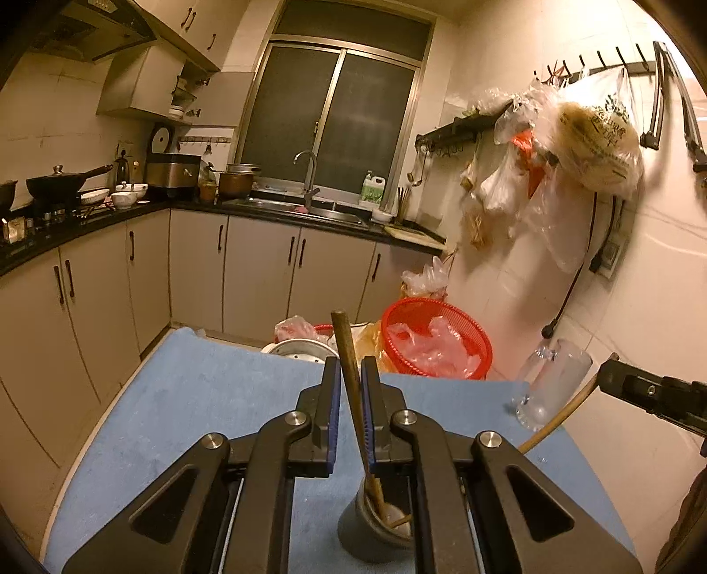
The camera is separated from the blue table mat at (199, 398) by 0.278 m.
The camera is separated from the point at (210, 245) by 1.225 m.
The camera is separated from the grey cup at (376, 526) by 0.128 m.
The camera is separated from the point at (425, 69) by 1.358 m.
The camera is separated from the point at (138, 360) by 1.036 m.
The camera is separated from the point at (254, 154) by 1.614 m.
